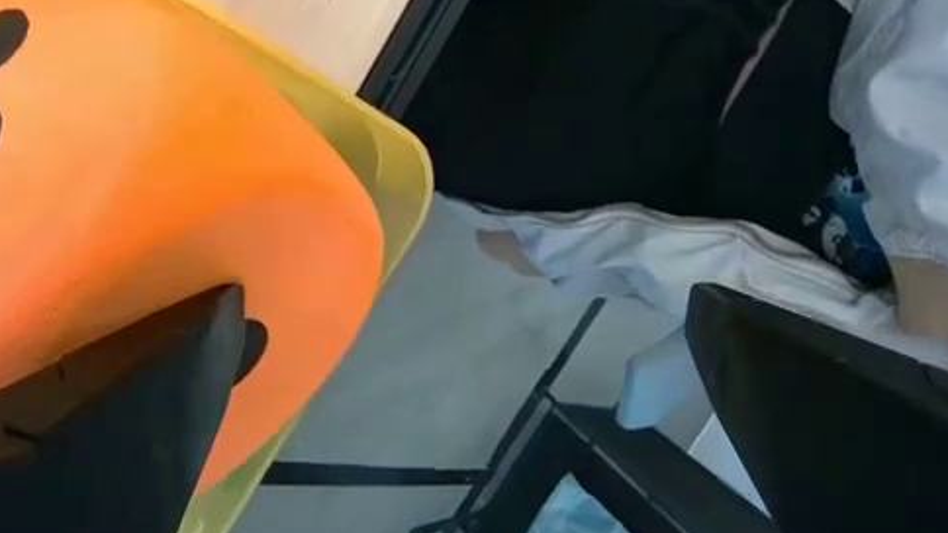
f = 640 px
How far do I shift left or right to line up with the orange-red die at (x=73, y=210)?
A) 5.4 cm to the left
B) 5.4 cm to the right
A)
